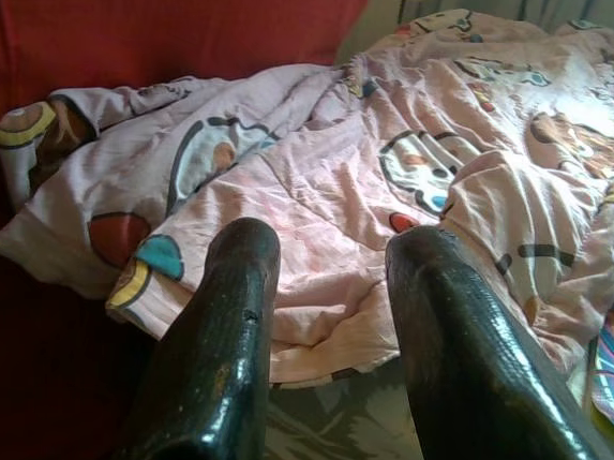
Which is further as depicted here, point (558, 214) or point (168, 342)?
point (558, 214)

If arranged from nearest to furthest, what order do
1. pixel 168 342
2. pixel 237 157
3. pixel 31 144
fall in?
pixel 168 342
pixel 31 144
pixel 237 157

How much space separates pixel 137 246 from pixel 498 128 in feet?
1.74

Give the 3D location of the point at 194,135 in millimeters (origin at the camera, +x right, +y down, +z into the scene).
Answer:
(-123, -102, 464)

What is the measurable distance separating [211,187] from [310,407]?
0.23 meters

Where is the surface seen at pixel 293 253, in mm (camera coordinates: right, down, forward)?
(-14, 22, 409)

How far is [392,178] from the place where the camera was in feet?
1.82

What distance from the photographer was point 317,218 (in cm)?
45.9

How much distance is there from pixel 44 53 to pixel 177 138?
5.47 inches

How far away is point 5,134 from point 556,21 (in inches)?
59.81

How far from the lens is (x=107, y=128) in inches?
17.96

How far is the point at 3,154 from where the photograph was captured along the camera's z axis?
1.280 ft

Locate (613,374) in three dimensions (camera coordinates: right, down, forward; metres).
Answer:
(0.245, 0.116, 0.346)

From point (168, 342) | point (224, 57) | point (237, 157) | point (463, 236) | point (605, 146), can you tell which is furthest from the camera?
point (605, 146)

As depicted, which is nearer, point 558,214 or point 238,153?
point 558,214

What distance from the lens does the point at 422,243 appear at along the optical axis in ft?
0.29

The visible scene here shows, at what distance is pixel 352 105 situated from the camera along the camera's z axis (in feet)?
2.21

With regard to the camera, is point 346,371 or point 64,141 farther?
point 64,141

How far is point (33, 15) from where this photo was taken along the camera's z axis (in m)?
0.35

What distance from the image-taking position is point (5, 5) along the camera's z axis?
0.33 meters

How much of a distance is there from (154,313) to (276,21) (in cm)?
46.0

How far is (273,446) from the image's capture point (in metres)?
0.42

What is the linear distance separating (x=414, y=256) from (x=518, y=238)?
306 mm
